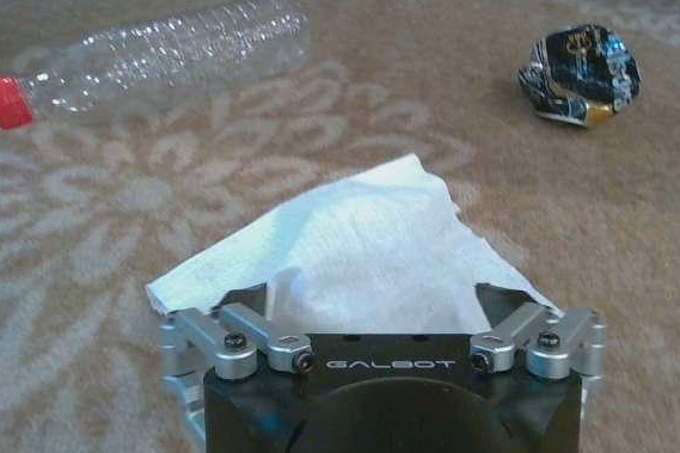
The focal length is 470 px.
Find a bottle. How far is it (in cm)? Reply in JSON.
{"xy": [161, 63], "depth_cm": 33.5}
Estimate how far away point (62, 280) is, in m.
0.239
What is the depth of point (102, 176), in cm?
29.8
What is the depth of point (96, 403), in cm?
19.6
